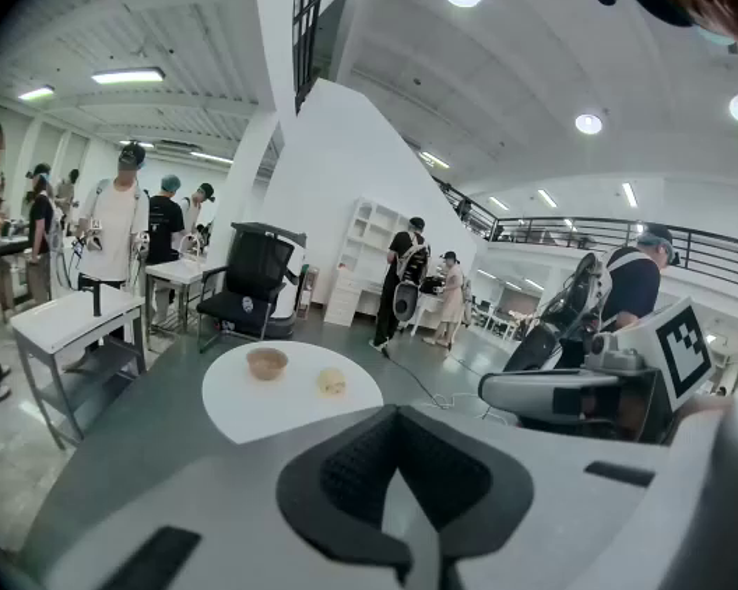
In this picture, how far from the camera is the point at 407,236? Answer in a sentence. It's about 2.23 metres away.
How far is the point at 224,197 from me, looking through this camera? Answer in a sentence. The camera is 1.99 metres from the point at 224,197.
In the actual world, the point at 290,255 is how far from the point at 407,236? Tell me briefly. Straight line: 1.22 metres.
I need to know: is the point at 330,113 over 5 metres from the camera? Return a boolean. False
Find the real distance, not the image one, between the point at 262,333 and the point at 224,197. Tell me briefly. About 1.64 metres apart.
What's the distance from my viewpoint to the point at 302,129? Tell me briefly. Looks like 2.75 metres.
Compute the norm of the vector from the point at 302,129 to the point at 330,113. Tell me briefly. Around 0.51 metres.
